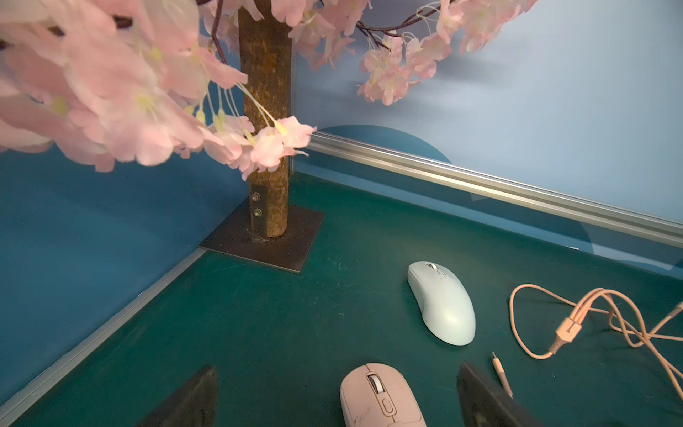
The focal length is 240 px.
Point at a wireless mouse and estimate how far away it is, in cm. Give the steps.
Position in the image: (442, 297)
Edges: (420, 311), (467, 293)
Span in the image = sqrt((467 - 420)^2 + (311 - 293)^2) = 50 px
Actual span: about 5.8 cm
Depth = focal length * actual span / span in the image = 240 * 5.8 / 50 = 27.8 cm
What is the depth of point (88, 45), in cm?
8.6
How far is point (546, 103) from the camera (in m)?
0.38
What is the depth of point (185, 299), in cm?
25.8
